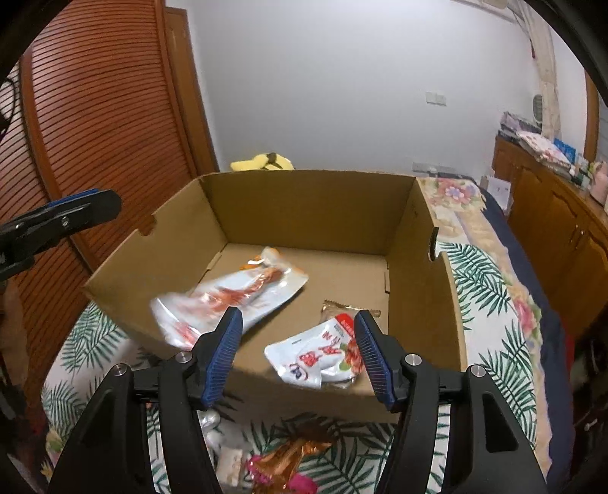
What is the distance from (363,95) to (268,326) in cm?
182.3

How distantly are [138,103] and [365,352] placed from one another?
109.5 centimetres

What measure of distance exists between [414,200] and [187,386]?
0.829 feet

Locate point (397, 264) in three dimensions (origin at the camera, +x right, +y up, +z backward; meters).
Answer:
(0.117, -0.015, -0.257)

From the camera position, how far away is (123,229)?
2.323ft

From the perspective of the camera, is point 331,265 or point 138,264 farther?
point 331,265

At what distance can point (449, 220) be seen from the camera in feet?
2.64

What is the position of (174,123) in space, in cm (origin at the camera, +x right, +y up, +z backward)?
(-58.9, 61.1, -87.9)

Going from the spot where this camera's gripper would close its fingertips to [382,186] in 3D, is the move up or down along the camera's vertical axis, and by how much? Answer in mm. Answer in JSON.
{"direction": "up", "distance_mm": 114}

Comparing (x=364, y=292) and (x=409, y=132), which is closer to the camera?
(x=364, y=292)

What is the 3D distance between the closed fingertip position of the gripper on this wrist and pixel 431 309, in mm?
91

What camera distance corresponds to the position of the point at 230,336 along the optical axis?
96mm

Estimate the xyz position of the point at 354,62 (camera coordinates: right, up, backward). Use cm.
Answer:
(41.9, 140.4, -127.5)

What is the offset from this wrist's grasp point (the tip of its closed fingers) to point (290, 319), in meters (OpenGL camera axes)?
(-0.009, -0.041, -0.132)

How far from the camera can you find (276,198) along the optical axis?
1.015ft

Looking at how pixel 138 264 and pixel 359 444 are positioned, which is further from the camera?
pixel 138 264

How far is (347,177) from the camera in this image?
0.26 meters

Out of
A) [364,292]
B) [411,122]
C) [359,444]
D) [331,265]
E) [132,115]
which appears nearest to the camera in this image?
[359,444]

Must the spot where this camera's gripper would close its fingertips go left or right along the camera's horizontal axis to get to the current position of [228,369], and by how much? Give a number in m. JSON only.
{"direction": "left", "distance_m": 0.031}

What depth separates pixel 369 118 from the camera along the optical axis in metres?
1.56

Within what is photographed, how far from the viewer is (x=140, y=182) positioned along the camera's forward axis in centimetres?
76.4

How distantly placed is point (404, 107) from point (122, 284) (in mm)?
1952

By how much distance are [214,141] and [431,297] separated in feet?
7.66

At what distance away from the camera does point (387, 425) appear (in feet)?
0.51

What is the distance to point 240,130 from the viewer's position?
186.8 cm

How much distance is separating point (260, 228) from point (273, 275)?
10.1cm

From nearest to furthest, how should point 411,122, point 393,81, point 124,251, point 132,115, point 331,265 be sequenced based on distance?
point 124,251 < point 331,265 < point 132,115 < point 393,81 < point 411,122
